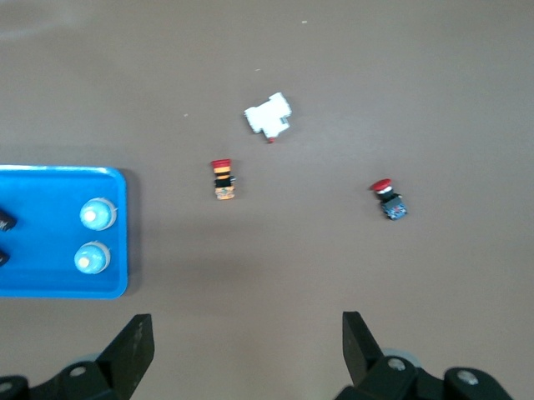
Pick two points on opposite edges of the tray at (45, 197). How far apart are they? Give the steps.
Actual size ≈ 26.1 cm
Edge pixels: (63, 167), (63, 297)
Size in pixels = 297 - 167 = 130 px
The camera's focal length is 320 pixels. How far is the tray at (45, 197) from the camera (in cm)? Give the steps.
Depth = focal length × actual size / size in pixels = 320 × 26.1 / 130 = 64.2 cm
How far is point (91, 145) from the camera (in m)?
0.65
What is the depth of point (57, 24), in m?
0.62
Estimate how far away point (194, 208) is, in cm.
65.4
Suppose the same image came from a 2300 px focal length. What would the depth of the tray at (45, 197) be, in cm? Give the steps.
Depth = focal length × actual size / size in pixels = 2300 × 26.1 / 130 = 461.8 cm
